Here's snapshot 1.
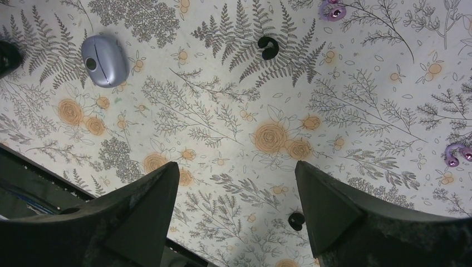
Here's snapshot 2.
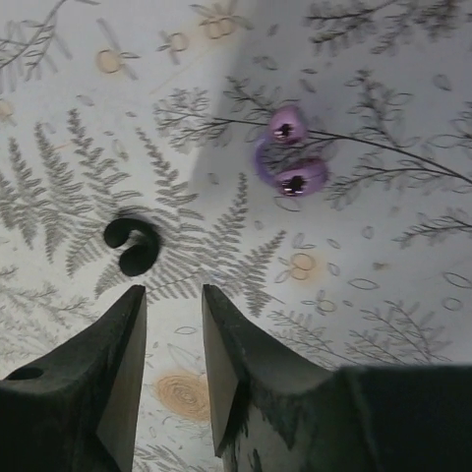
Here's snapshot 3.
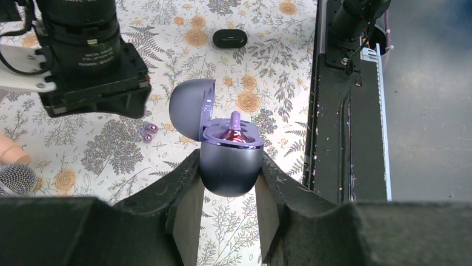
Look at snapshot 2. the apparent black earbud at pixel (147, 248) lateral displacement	12 mm left.
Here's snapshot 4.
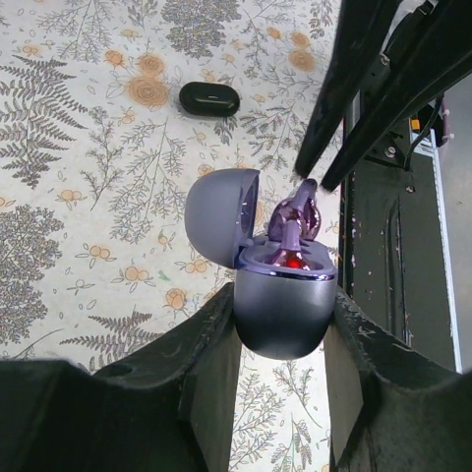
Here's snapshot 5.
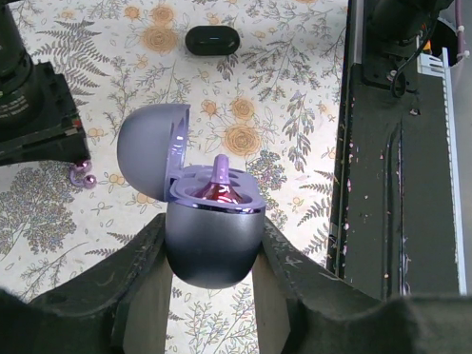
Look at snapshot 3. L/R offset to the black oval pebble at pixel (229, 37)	6 mm left.
